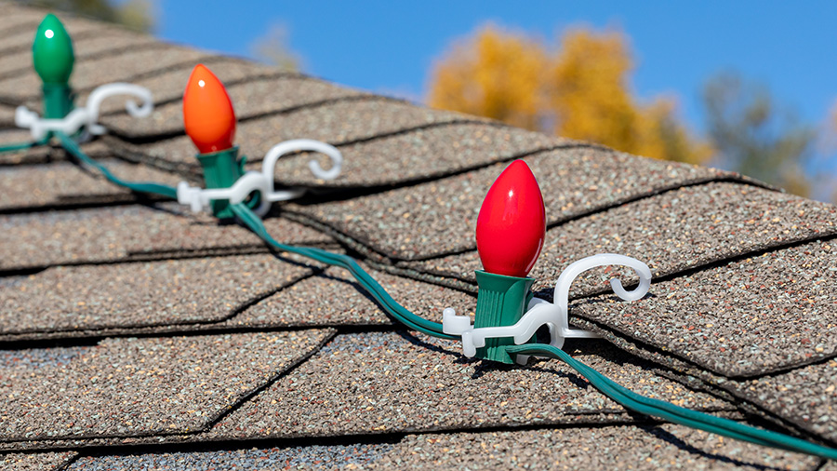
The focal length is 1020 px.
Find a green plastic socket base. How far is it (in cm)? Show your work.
Position in the image: (499, 310)
Edges: (492, 360), (505, 275)
Apparent size = √((505 - 492)² + (360 - 275)²) = 86 px
Real size ≈ 3.6 cm
Distance from the camera = focal length · real size / apparent size = 1020 · 3.6 / 86 = 42.7 cm
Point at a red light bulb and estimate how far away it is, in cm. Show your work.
Position in the image: (511, 222)
Edges: (505, 275), (519, 160)
Apparent size = √((519 - 505)² + (275 - 160)²) = 116 px
Real size ≈ 4.8 cm
Distance from the camera = focal length · real size / apparent size = 1020 · 4.8 / 116 = 42.2 cm
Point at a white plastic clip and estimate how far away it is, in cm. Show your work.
Position in the image: (548, 309)
Edges: (462, 343), (650, 270)
Apparent size = √((650 - 462)² + (343 - 270)²) = 202 px
Real size ≈ 8.4 cm
Distance from the camera = focal length · real size / apparent size = 1020 · 8.4 / 202 = 42.4 cm
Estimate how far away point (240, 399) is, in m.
0.43
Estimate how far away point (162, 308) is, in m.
0.51
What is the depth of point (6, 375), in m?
0.48
